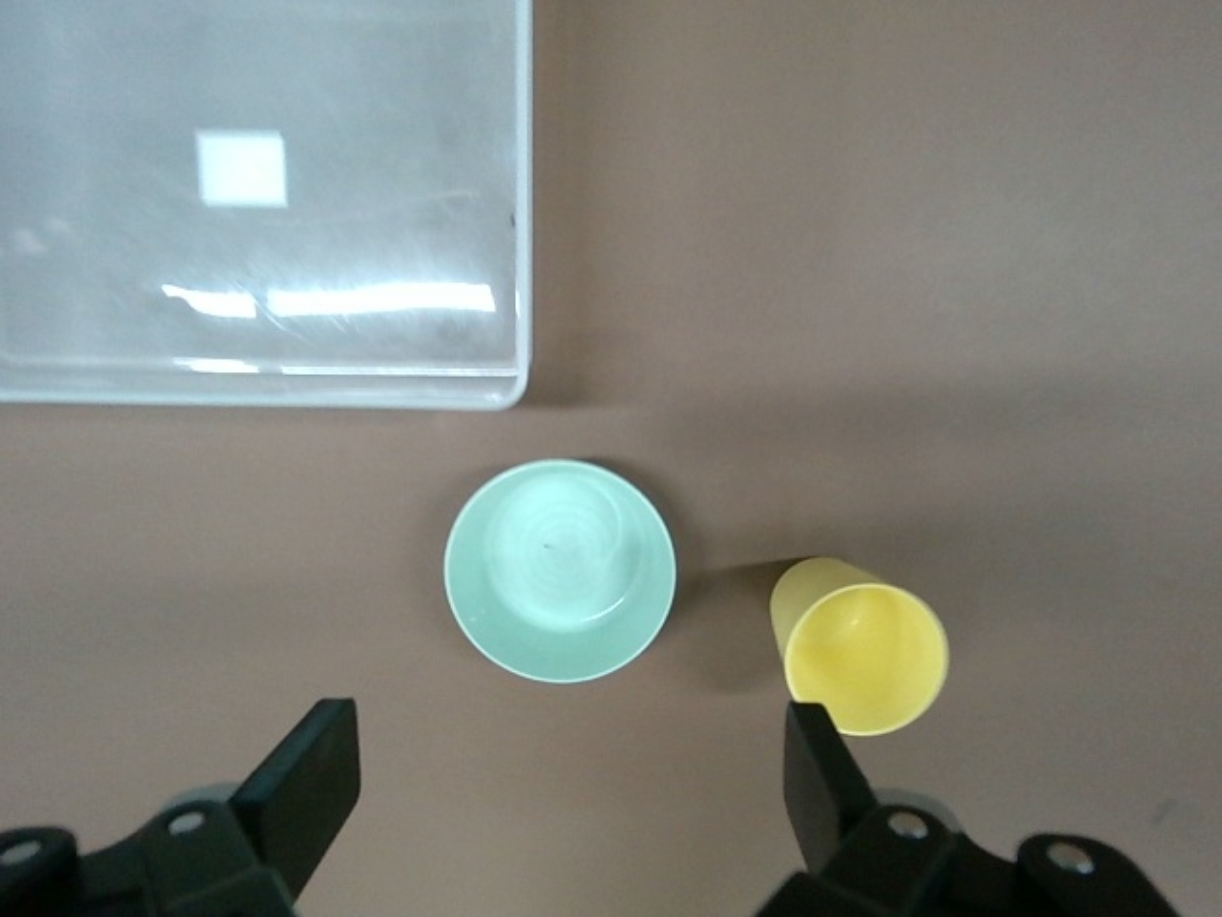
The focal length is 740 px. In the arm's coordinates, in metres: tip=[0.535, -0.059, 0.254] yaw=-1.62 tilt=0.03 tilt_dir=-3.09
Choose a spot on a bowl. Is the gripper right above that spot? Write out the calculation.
Bowl: at (560, 570)
Going straight down, the gripper lands at: (598, 524)
Gap right in the image ≈ -0.023 m
Gap up in the image ≈ -0.027 m
Image right, in the arm's axes = (cos(yaw), sin(yaw)) = (cos(-1.62), sin(-1.62)) = (-0.049, -0.999)
Image up, in the arm's axes = (-sin(yaw), cos(yaw)) = (0.999, -0.049)
Move = gap right · image right + gap up · image up = -0.023 · (-0.049, -0.999) + (-0.027) · (0.999, -0.049) = (-0.026, 0.024) m
New position = tip + move = (0.535, -0.059) + (-0.026, 0.024) = (0.509, -0.035) m
Distance to move = √((-0.026)² + 0.024²) = 0.035 m
Lined up (within 0.02 m)? 0.035 ≥ 0.02, so no
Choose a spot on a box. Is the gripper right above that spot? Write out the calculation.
Box: at (422, 115)
Going straight down, the gripper lands at: (598, 524)
Gap right in the image ≈ -0.087 m
Gap up in the image ≈ 0.222 m
Image right, in the arm's axes = (cos(yaw), sin(yaw)) = (cos(-1.62), sin(-1.62)) = (-0.049, -0.999)
Image up, in the arm's axes = (-sin(yaw), cos(yaw)) = (0.999, -0.049)
Move = gap right · image right + gap up · image up = -0.087 · (-0.049, -0.999) + 0.222 · (0.999, -0.049) = (0.226, 0.076) m
New position = tip + move = (0.535, -0.059) + (0.226, 0.076) = (0.761, 0.017) m
Distance to move = √(0.226² + 0.076²) = 0.238 m
Lined up (within 0.02 m)? 0.238 ≥ 0.02, so no
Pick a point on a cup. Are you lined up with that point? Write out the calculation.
Cup: at (863, 650)
Going straight down, the gripper lands at: (598, 524)
Gap right in the image ≈ 0.147 m
Gap up in the image ≈ -0.072 m
Image right, in the arm's axes = (cos(yaw), sin(yaw)) = (cos(-1.62), sin(-1.62)) = (-0.049, -0.999)
Image up, in the arm's axes = (-sin(yaw), cos(yaw)) = (0.999, -0.049)
Move = gap right · image right + gap up · image up = 0.147 · (-0.049, -0.999) + (-0.072) · (0.999, -0.049) = (-0.079, -0.143) m
New position = tip + move = (0.535, -0.059) + (-0.079, -0.143) = (0.456, -0.202) m
Distance to move = √((-0.079)² + (-0.143)²) = 0.163 m
Lined up (within 0.02 m)? 0.163 ≥ 0.02, so no
